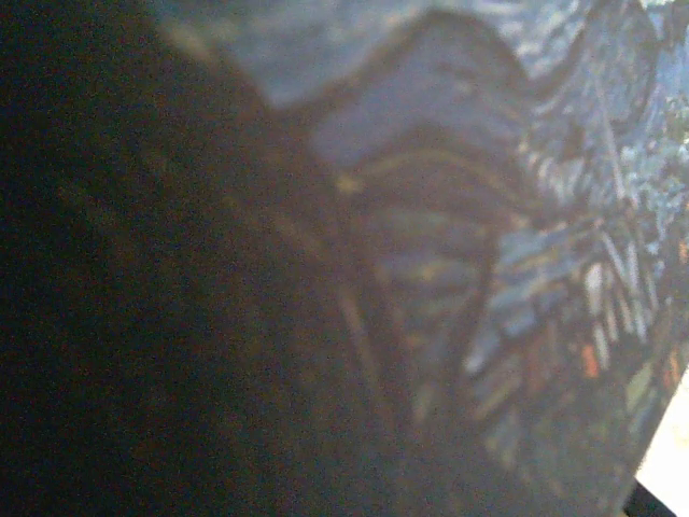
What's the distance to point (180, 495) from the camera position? 0.033 m.
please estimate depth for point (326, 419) 0.039 m.
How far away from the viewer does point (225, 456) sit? 0.034 m.
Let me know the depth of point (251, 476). 0.036 m.
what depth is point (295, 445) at 0.037 m.
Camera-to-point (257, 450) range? 0.036 m.
